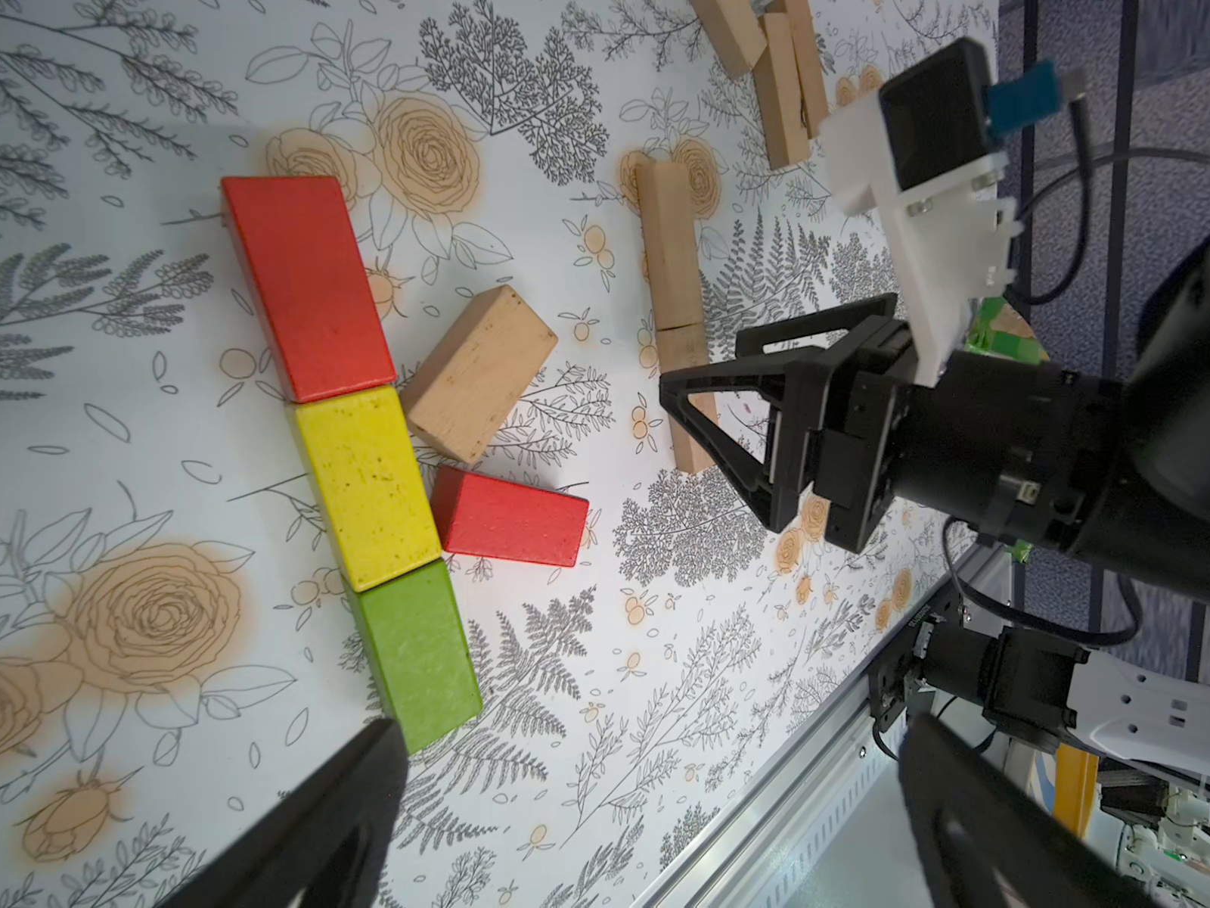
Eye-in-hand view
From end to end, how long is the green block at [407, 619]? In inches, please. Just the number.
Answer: 2.3
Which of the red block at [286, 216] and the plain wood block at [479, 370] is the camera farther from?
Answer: plain wood block
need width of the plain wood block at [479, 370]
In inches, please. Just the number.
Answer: 1.4
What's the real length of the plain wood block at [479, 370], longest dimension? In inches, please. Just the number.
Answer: 2.4
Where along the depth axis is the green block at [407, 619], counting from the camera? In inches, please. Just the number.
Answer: 7.0
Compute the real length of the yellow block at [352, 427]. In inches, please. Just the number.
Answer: 2.3
